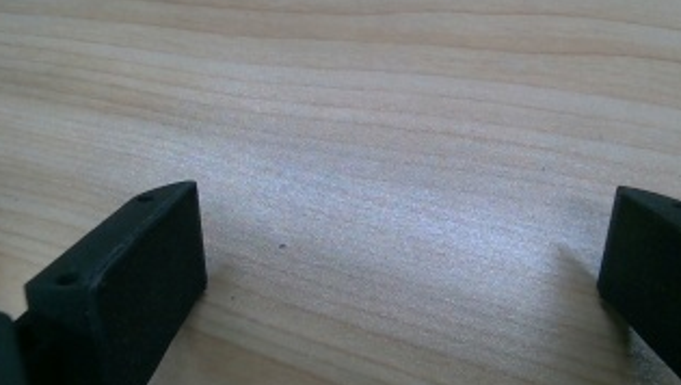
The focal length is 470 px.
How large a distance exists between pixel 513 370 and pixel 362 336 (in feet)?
0.106

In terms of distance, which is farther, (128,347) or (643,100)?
(643,100)

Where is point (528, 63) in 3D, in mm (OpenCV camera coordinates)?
(56, -38, 136)

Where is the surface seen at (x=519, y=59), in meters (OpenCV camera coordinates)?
(0.054, -0.040, 0.137)

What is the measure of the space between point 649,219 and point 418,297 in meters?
0.049

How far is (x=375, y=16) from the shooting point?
5.80 inches

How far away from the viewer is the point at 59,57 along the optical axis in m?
0.144

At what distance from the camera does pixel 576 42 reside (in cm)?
14.0

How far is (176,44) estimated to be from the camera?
0.145 metres

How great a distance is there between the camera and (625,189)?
0.083 meters

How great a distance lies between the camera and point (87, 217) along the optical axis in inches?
4.67

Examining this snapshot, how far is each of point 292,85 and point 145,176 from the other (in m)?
0.047

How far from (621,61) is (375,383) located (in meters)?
0.116

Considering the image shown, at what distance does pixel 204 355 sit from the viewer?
102 millimetres

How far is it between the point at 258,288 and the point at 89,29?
104mm

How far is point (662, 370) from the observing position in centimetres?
9.7

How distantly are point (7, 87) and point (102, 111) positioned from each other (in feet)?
0.105

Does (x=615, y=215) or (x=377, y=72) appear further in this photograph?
(x=377, y=72)

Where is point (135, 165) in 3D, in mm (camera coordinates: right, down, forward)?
(-54, -7, 125)

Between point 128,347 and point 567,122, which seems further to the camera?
point 567,122

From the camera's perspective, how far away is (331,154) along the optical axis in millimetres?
124
